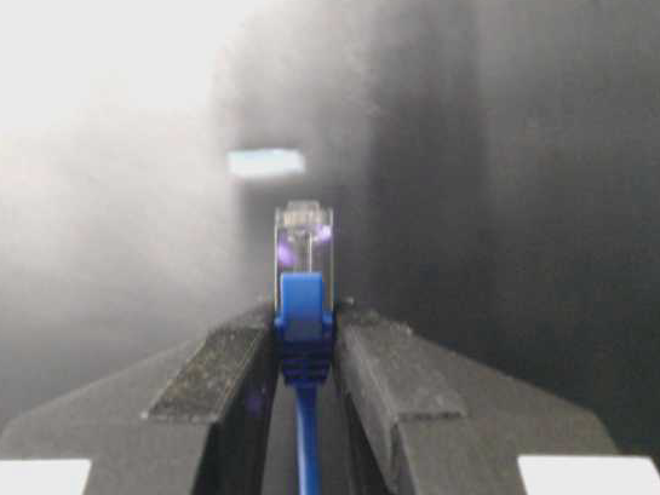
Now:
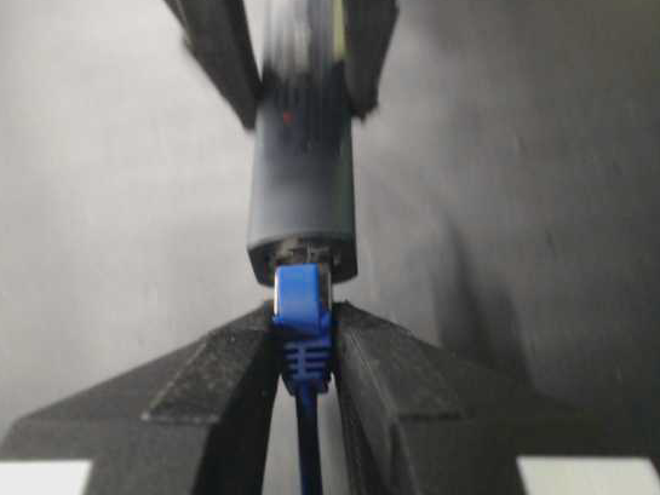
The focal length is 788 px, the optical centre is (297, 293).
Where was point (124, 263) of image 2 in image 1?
out of view
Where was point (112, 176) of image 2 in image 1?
out of view
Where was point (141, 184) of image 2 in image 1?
out of view
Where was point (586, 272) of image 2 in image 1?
[627, 64]
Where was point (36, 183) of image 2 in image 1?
out of view
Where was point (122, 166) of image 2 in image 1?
out of view
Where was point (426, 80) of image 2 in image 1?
out of view
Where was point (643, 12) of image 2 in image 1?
out of view
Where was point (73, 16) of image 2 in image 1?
out of view
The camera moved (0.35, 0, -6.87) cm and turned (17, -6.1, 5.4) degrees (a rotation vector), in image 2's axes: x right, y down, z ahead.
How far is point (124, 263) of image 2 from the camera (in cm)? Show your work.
Match in image 1: out of view, so can't triangulate
Estimated depth: about 31.0 cm
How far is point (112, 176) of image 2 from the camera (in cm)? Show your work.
Match in image 1: out of view, so can't triangulate
Estimated depth: about 33.5 cm
